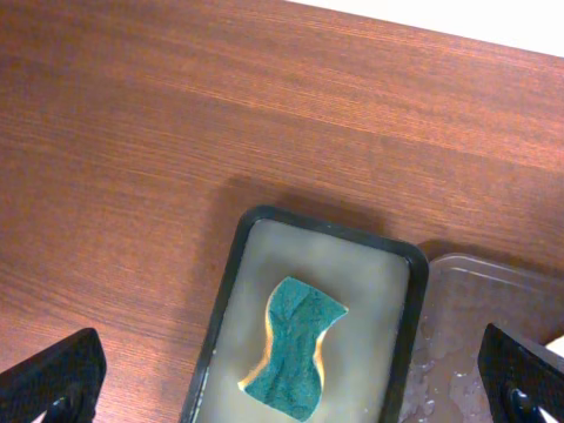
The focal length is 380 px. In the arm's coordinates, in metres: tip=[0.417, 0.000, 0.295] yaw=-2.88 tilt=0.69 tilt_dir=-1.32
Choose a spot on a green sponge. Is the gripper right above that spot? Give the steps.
Green sponge: pixel (284, 382)
Going straight down, the gripper lands at: (290, 314)
Offset right in the picture ~ -0.004 m
Offset up in the picture ~ -0.061 m
Picture right, in the arm's axes = (cos(yaw), sin(yaw)) = (cos(-2.88), sin(-2.88)) = (-0.966, -0.259)
Picture up, in the arm's axes = (-sin(yaw), cos(yaw)) = (0.259, -0.966)
Move = offset right * picture right + offset up * picture up = -0.004 * (-0.966, -0.259) + (-0.061) * (0.259, -0.966) = (-0.012, 0.060) m
New position = tip + move = (0.417, 0.000) + (-0.012, 0.060) = (0.405, 0.060) m
Length of the move = sqrt((-0.012)**2 + 0.060**2) = 0.061 m
Lined up (within 0.02 m)? 0.061 >= 0.02, so no
